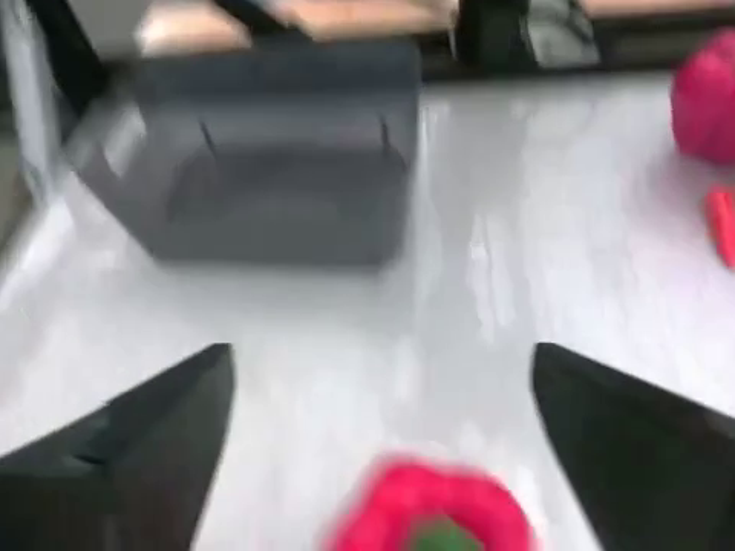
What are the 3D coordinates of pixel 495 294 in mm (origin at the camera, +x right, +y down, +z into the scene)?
(77, 12, 305)

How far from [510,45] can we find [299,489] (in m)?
0.365

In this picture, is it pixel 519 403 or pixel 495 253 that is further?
pixel 495 253

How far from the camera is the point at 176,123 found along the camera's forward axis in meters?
0.378

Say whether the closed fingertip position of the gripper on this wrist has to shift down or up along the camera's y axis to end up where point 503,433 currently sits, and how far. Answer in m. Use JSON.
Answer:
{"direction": "down", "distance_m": 0.062}

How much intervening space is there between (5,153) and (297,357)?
13.77 inches

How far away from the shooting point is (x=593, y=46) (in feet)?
1.355

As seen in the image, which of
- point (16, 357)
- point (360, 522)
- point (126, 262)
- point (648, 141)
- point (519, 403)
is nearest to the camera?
point (360, 522)

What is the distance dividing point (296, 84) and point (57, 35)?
0.213 m

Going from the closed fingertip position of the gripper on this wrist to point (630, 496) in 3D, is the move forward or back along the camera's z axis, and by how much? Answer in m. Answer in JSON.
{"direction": "back", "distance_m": 0.032}

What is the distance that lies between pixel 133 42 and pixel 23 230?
0.237 m

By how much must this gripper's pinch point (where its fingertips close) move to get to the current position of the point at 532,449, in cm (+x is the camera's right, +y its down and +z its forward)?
(7.7, 6.7, 14.1)

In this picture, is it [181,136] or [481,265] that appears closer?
[481,265]

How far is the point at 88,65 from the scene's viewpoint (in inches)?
16.47

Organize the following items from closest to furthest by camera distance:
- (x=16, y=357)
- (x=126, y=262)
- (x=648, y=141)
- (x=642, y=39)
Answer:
1. (x=16, y=357)
2. (x=126, y=262)
3. (x=648, y=141)
4. (x=642, y=39)

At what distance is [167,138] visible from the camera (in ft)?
1.227

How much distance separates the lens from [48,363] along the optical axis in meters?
0.292

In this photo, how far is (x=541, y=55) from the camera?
1.345 feet

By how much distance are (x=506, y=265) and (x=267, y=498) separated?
19.5 centimetres

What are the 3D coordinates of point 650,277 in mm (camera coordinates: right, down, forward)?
(169, 1, 307)

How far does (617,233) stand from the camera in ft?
1.075

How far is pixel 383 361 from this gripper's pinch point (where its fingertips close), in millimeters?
176

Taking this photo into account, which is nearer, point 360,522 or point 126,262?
point 360,522

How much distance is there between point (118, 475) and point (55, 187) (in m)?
0.408

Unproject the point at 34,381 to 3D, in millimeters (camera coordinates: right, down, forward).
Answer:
(-200, 64, 285)

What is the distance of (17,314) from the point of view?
12.38 inches

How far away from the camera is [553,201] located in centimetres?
34.7
